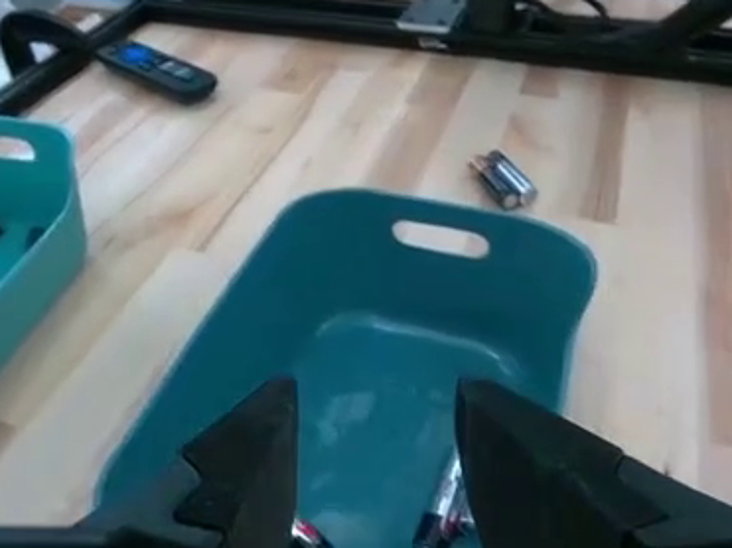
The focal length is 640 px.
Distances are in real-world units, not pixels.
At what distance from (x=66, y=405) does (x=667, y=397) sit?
0.305 m

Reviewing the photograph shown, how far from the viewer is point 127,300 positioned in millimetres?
375

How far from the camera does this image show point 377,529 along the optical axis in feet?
0.882

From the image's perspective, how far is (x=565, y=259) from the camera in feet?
0.955

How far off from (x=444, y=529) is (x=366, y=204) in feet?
0.504

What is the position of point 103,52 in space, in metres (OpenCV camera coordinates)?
(-0.248, -0.209, 0.592)

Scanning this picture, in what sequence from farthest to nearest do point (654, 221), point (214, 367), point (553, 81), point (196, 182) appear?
point (553, 81) > point (196, 182) > point (654, 221) > point (214, 367)

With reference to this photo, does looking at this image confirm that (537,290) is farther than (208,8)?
No

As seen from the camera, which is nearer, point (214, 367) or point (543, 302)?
point (214, 367)

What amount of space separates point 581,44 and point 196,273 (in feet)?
1.311

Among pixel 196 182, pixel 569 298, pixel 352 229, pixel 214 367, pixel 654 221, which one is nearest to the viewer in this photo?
pixel 214 367

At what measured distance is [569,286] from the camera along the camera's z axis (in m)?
0.291

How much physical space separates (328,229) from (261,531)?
0.824 ft

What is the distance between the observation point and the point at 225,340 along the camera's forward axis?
0.266 m

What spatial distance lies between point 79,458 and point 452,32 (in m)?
0.489

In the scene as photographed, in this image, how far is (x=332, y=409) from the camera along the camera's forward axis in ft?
1.031

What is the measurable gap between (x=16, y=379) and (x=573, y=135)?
0.422 metres

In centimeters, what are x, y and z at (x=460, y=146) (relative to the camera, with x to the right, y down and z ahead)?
(7.0, -9.6, 49.5)

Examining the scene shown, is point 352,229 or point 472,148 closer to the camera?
point 352,229

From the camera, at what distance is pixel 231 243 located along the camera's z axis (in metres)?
0.414

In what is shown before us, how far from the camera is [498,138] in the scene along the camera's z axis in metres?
0.504

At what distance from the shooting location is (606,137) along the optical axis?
50.4cm

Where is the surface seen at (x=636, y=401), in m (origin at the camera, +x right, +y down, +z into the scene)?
(0.132, 0.063, 0.323)
